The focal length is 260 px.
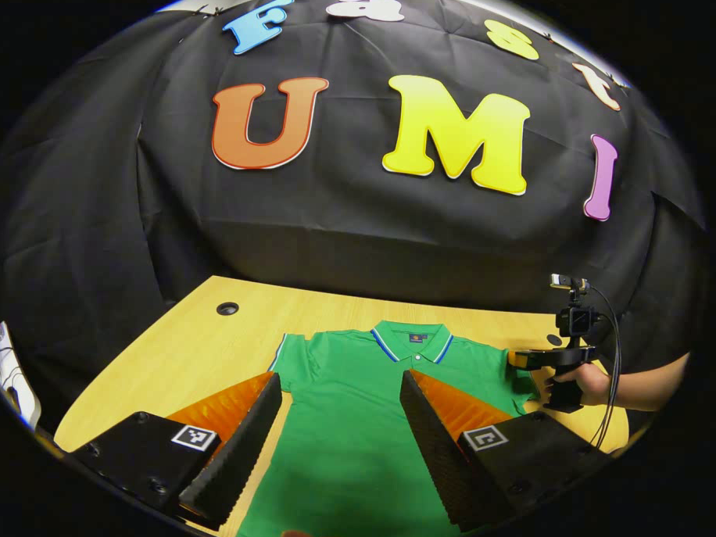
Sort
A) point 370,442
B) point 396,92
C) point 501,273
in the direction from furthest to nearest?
point 501,273
point 396,92
point 370,442

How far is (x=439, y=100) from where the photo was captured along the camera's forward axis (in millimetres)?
412

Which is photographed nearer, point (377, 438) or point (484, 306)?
point (377, 438)

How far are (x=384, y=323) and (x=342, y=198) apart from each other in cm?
31.5

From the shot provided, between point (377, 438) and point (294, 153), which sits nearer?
point (377, 438)

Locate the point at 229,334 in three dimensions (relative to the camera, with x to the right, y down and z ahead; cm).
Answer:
(-24.4, 14.1, 41.6)

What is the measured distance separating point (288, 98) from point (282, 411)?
700mm

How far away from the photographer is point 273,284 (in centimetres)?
63.4

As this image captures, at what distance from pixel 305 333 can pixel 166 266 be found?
517mm

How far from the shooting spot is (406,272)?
22.94 inches

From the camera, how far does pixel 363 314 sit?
0.545 meters

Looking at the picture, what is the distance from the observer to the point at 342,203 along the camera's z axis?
0.528 metres

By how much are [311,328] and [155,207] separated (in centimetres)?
58.1

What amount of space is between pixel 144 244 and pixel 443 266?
81.1 cm

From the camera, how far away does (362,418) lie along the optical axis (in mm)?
277

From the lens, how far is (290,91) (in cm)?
43.7

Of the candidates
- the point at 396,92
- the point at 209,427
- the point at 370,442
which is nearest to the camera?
the point at 209,427

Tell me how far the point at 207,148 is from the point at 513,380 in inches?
35.19

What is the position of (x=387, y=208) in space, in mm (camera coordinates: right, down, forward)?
(64, -147, 521)

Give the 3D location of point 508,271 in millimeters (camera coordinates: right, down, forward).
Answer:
(384, 6, 556)

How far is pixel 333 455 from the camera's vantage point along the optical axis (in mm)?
217

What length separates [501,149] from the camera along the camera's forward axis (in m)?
0.436
